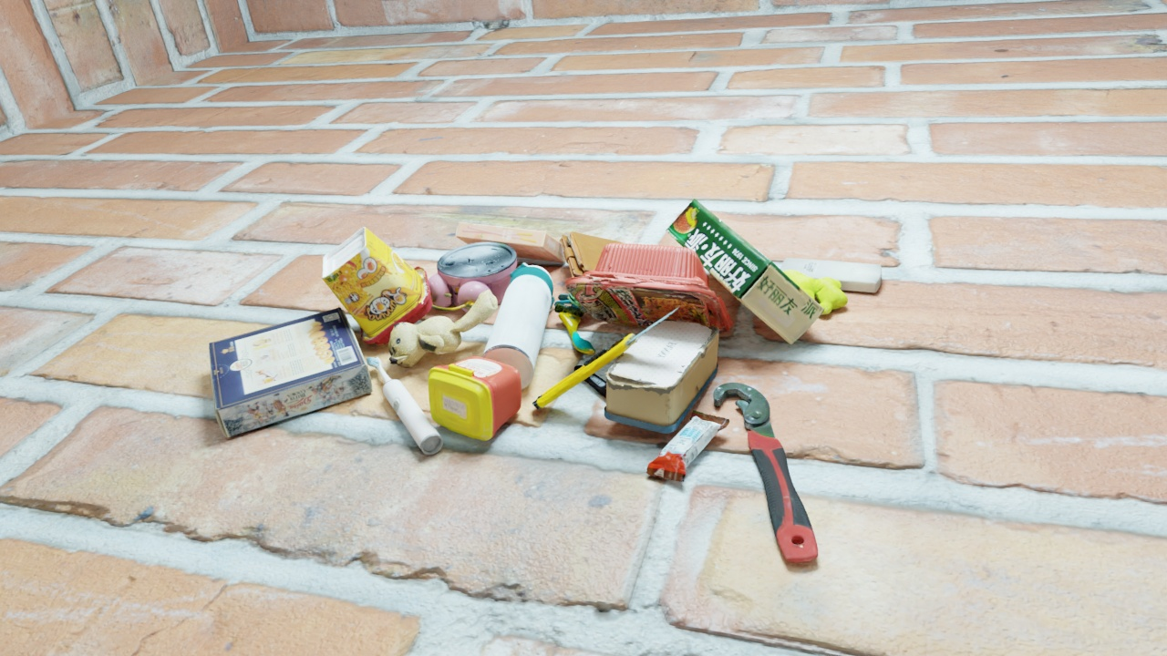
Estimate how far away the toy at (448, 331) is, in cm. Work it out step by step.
Edge pixels: (388, 349), (498, 308)
True size across the view ≈ 15.1 cm
Size in the image = √((498 − 388)² + (349 − 308)²) = 117 px
Focal length ≈ 840 px
Distance = focal length × true size / size in the image = 840 × 15.1 / 117 = 108.4 cm
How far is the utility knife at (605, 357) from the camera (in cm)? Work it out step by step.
Edge pixels: (535, 406), (678, 308)
True size across the view ≈ 19.3 cm
Size in the image = √((678 − 535)² + (406 − 308)²) = 173 px
Distance = focal length × true size / size in the image = 840 × 19.3 / 173 = 93.7 cm
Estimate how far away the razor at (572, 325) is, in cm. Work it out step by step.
Edge pixels: (561, 296), (590, 355)
True size across the view ≈ 8.6 cm
Size in the image = √((590 − 561)² + (355 − 296)²) = 66 px
Distance = focal length × true size / size in the image = 840 × 8.6 / 66 = 109.5 cm
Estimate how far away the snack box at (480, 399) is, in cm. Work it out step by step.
Edge pixels: (428, 395), (521, 395)
True size across the view ≈ 10.6 cm
Size in the image = 521 − 428 = 93 px
Distance = focal length × true size / size in the image = 840 × 10.6 / 93 = 95.7 cm
